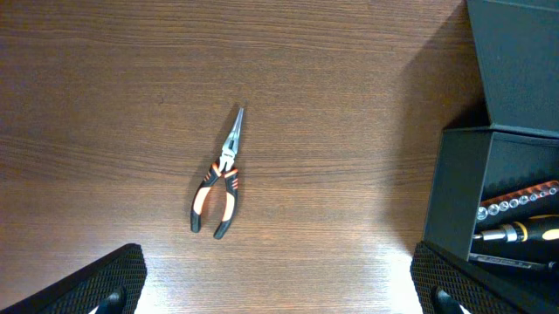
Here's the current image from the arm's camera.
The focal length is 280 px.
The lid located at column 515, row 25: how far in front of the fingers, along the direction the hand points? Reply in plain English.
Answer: The gripper's remaining advance to be level with the lid located at column 515, row 25 is 12.0 in.
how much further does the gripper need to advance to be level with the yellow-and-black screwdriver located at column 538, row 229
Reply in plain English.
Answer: Counting only the direction the gripper points, the yellow-and-black screwdriver located at column 538, row 229 is ahead of the jaw tips by 8.1 in.
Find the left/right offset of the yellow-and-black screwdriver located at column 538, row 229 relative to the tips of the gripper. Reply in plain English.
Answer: To line the gripper up with the yellow-and-black screwdriver located at column 538, row 229, it needs to move 12.8 in to the right.
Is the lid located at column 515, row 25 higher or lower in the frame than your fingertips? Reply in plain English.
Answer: In the frame, the lid located at column 515, row 25 appears higher than the fingertips.
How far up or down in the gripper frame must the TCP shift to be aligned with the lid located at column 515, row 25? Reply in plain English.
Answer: In the wrist camera image, the vertical offset of the lid located at column 515, row 25 from the gripper's pointing line is 2.6 in up.
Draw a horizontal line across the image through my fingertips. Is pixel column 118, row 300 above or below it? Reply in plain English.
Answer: In the image, pixel column 118, row 300 is below the fingertips.
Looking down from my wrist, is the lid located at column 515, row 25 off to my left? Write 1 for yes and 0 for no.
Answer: 0
